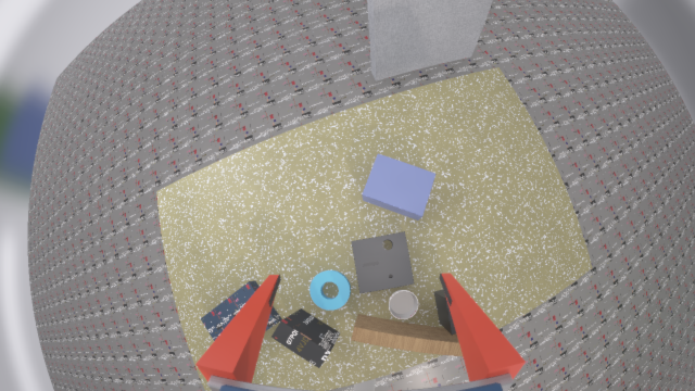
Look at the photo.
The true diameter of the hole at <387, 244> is 19 millimeters.
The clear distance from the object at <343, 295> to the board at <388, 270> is 15 millimeters.
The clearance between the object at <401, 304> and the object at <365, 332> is 11 millimeters.
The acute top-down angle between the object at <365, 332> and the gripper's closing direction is 12 deg.
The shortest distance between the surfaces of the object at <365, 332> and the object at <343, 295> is 30 millimeters.
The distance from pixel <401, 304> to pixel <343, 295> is 104 millimeters.
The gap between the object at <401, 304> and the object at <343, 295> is 68 millimeters.
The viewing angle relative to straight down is 15 deg.
